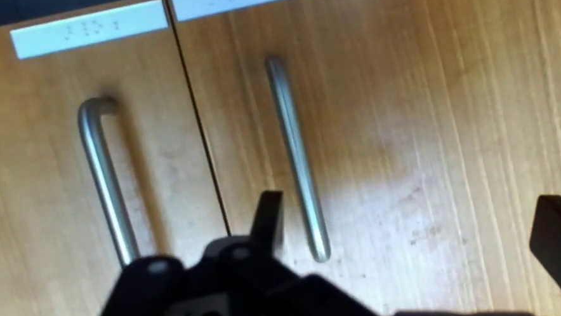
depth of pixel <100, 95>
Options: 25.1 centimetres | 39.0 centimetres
25.1 centimetres
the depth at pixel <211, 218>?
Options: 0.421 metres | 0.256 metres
0.256 metres
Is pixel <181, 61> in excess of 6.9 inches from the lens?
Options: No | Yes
Yes
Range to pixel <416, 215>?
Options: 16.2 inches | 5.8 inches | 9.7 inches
9.7 inches
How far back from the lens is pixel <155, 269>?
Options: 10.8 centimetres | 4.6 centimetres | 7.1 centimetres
10.8 centimetres
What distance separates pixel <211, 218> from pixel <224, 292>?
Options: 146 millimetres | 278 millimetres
146 millimetres
